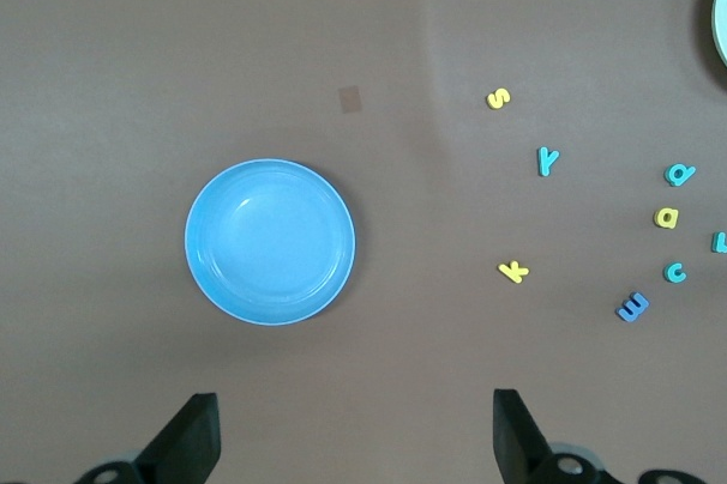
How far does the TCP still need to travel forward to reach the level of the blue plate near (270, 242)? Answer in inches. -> 15.9
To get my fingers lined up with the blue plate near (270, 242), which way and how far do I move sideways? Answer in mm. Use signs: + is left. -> 133
